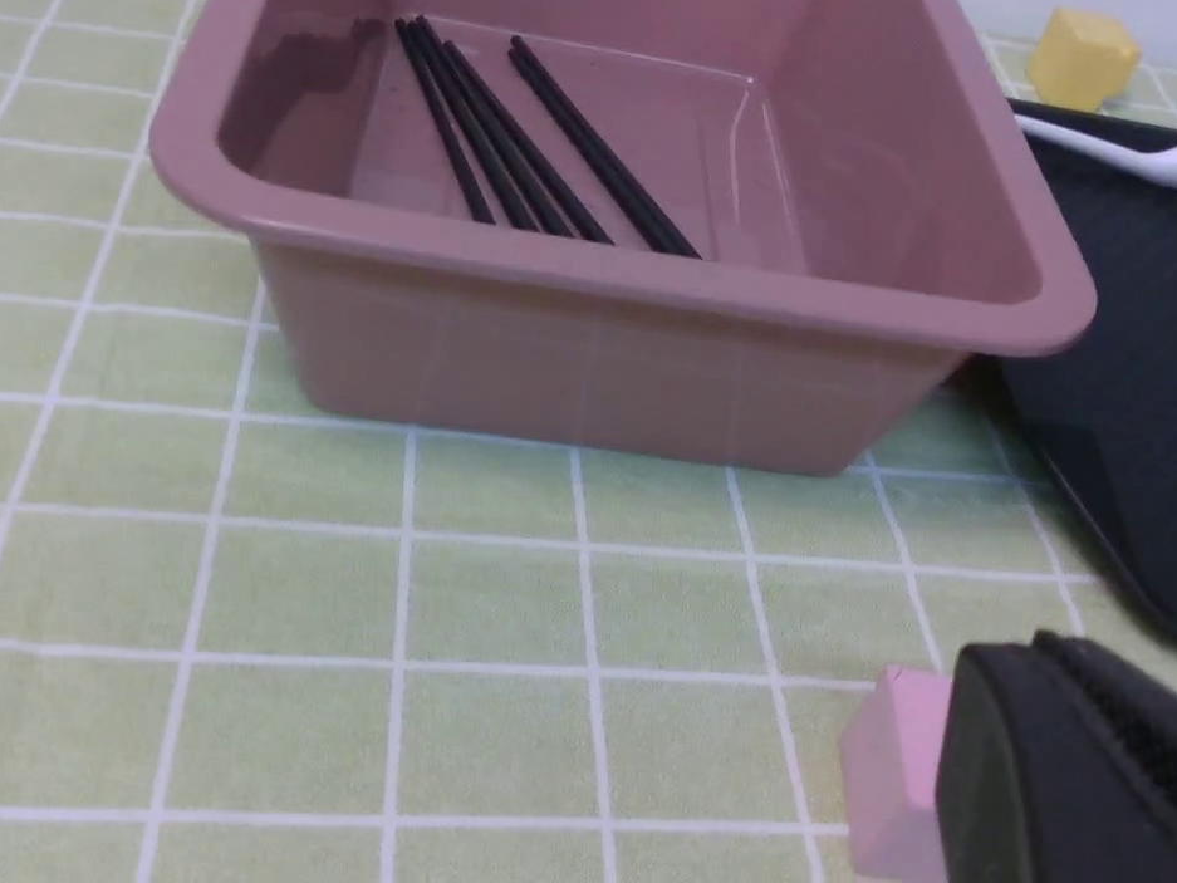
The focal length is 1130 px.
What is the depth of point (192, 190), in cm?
24.1
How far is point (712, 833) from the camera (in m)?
0.26
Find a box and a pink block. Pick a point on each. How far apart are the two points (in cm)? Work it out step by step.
Box: pixel (606, 343), depth ~ 28.1 cm
Pink block: pixel (893, 770), depth ~ 24.4 cm
Gap in the image plane ~ 11.3 cm
Depth gap = 28.1 - 24.4 = 3.7 cm
Total distance = sqrt(gap in the image plane**2 + depth gap**2) = sqrt(11.3**2 + 3.7**2) = 11.9 cm
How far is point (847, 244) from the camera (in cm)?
39.5
